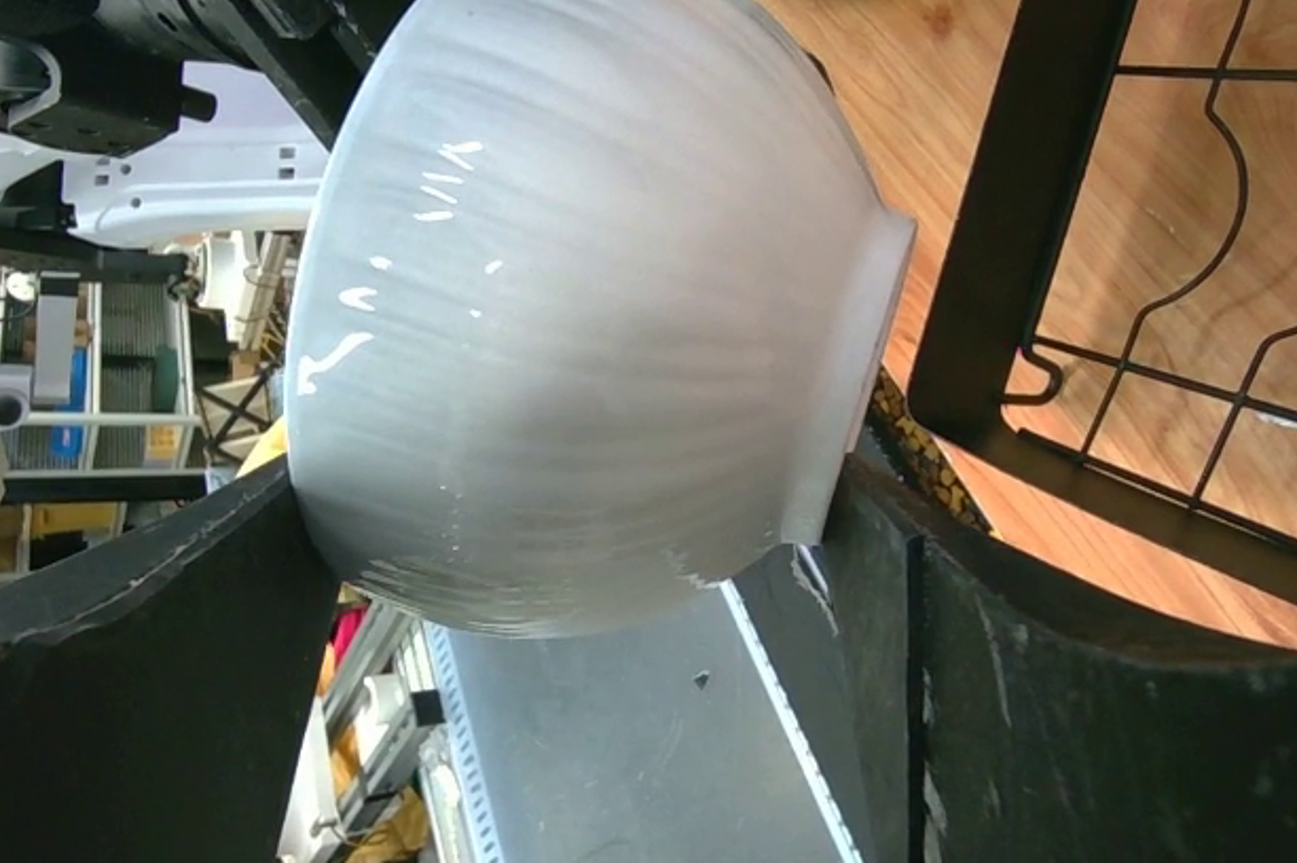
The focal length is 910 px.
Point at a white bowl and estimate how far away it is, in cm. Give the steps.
Pixel: (608, 254)
Endpoints: (315, 214), (871, 385)
Apparent size = √((871 - 315)² + (385 - 214)²) = 582 px
Actual size ≈ 7.0 cm
Distance = focal length · actual size / apparent size = 910 · 7.0 / 582 = 10.9 cm
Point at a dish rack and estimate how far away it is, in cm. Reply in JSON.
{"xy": [1226, 335], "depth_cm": 27.9}
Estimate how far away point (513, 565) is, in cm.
11.1
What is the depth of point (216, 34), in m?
0.215
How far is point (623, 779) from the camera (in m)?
0.530
